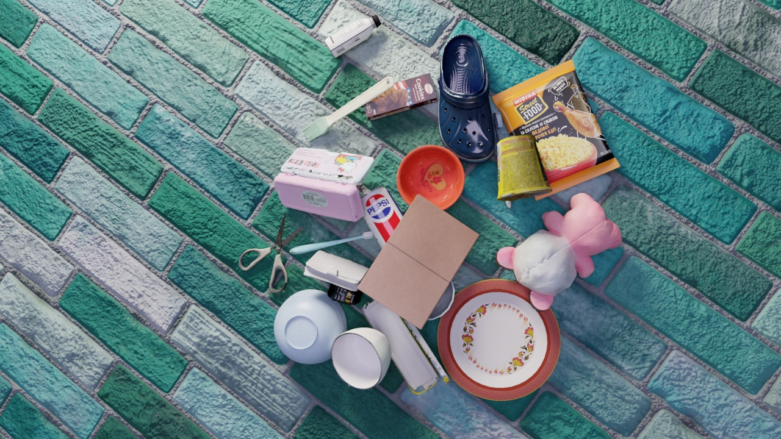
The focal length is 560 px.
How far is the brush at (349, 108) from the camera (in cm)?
110.8
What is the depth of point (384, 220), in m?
1.050
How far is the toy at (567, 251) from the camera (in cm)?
102.7
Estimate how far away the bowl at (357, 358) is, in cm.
107.2
